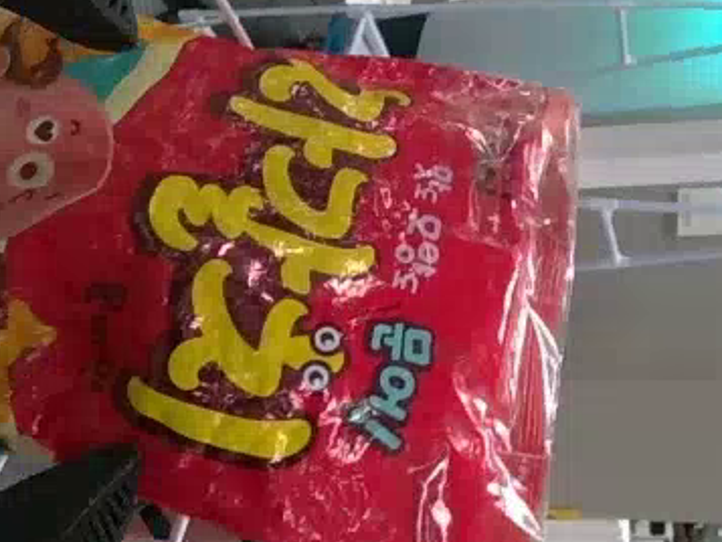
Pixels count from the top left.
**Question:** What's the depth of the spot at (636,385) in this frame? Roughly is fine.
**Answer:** ~143 cm

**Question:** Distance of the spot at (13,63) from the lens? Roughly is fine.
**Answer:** ~22 cm

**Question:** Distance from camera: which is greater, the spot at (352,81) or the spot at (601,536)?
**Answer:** the spot at (601,536)

